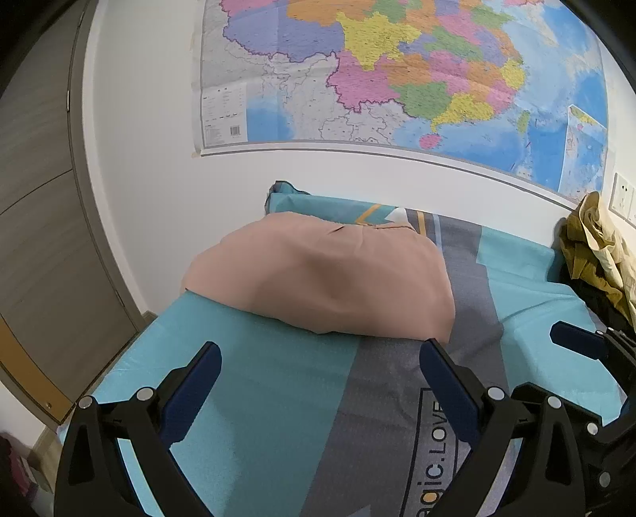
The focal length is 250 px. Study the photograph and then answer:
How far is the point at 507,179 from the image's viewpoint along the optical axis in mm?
314

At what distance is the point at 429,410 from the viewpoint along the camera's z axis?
6.50 inches

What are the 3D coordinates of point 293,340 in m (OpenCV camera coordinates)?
(-0.024, 0.068, 0.233)

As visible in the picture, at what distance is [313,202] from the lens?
462mm

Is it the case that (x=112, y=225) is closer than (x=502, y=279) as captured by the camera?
No

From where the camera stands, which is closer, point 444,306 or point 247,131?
point 444,306

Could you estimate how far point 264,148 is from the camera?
0.45 meters

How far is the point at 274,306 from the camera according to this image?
9.81 inches

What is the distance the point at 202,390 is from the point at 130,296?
4.217 feet

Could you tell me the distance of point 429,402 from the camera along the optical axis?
6.75 inches

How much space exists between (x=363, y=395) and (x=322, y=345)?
2.55 inches

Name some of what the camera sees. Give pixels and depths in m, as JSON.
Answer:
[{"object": "bedsheet", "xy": [254, 358], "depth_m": 0.214}, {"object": "folded pink garment", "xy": [318, 275], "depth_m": 0.262}]

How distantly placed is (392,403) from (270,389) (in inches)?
4.05

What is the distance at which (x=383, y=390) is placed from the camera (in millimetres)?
185

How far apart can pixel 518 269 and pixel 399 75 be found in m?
0.41

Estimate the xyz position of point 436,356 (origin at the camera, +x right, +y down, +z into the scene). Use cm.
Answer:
(4.9, 3.6, 8.9)

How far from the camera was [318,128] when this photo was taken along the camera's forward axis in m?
0.39

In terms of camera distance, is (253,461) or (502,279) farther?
(502,279)
